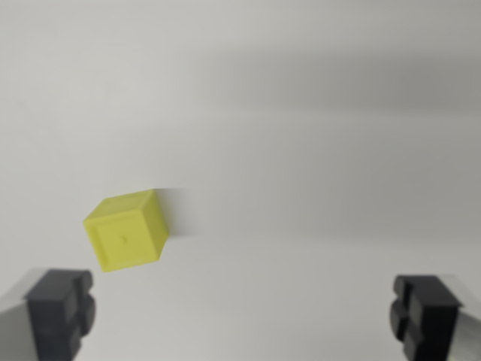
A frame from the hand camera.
Please report the distance between the lens and the yellow cube.
Answer:
~0.348 metres.
Is the yellow cube's width under 0.03 metres?
Answer:
No.
